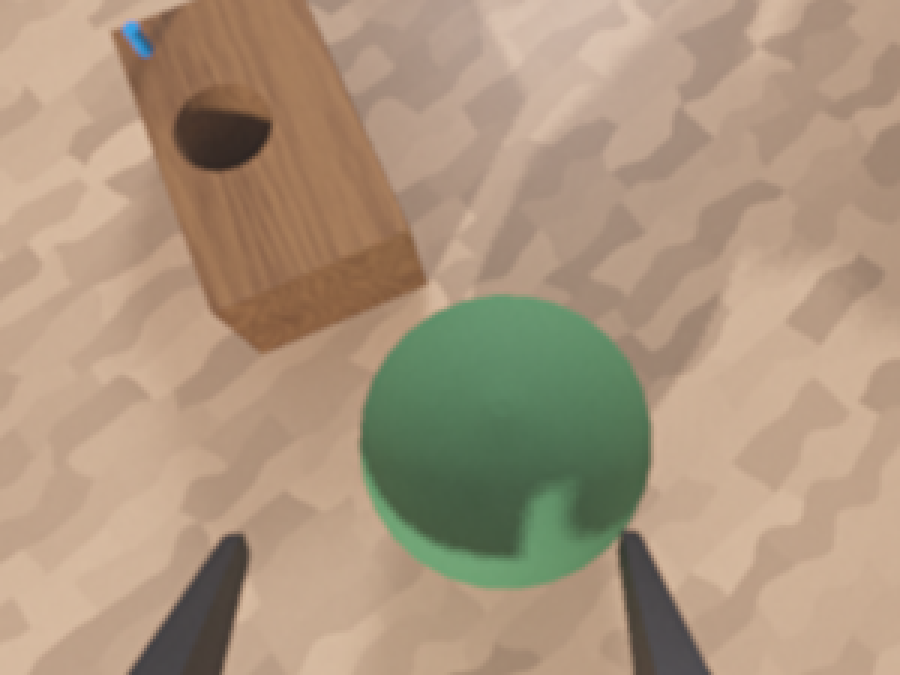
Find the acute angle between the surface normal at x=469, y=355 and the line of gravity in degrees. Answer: 23
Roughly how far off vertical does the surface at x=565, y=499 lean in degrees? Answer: 53
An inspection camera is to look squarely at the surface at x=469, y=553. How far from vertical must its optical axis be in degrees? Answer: 55
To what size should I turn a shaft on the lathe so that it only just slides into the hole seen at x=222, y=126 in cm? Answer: 2.6
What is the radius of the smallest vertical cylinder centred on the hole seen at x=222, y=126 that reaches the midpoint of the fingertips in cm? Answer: 12.3
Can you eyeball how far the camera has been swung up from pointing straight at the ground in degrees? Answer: 20
